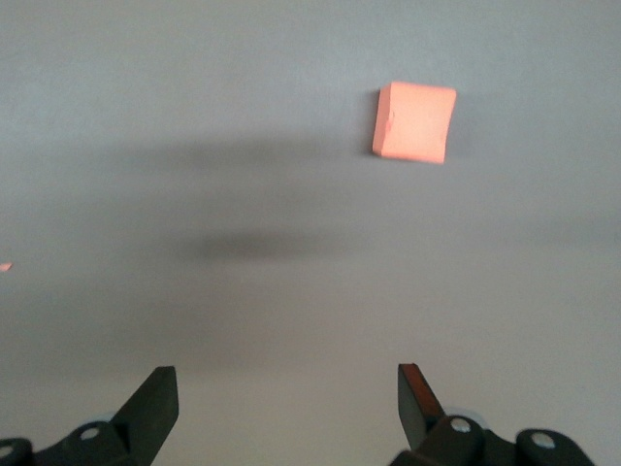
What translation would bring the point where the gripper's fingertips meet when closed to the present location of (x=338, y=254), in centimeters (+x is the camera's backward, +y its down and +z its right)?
(-27.2, -3.6, 4.0)

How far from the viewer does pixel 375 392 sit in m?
0.491

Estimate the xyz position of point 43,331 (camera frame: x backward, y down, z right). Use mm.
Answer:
(-472, 123, -343)

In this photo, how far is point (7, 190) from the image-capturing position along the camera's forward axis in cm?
41.9

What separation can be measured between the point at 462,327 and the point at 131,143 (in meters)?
0.439

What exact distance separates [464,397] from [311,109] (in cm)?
41.2

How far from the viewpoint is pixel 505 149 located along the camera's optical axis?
1.307 feet

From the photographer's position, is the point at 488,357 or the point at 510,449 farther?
the point at 488,357

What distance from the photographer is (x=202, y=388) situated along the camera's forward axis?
1.621 ft

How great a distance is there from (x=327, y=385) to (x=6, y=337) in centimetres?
41.7

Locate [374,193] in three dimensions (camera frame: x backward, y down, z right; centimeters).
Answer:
(-41.5, -4.5, 6.7)

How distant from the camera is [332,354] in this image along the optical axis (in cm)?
47.6

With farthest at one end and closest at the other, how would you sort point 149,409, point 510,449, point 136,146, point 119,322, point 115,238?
point 119,322
point 115,238
point 136,146
point 149,409
point 510,449

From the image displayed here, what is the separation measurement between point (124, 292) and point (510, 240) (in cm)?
46.1

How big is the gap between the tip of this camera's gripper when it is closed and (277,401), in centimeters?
37.3

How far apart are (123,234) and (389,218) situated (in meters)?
0.306

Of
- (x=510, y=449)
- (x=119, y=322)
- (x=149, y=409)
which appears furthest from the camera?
(x=119, y=322)

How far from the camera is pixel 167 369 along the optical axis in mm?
144

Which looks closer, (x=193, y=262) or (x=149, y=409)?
(x=149, y=409)

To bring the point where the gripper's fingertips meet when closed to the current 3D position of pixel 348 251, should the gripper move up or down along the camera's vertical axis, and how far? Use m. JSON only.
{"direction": "up", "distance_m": 0.040}

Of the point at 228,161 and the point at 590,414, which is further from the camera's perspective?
the point at 590,414

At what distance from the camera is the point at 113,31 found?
14.58 inches

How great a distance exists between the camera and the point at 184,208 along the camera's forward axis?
423 mm

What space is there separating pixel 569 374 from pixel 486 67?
0.394 meters

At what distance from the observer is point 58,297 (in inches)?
18.04

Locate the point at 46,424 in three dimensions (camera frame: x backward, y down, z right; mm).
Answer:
(-515, 263, -369)

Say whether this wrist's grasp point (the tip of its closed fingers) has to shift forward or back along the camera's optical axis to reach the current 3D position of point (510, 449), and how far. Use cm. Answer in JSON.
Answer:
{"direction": "back", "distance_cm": 6.4}
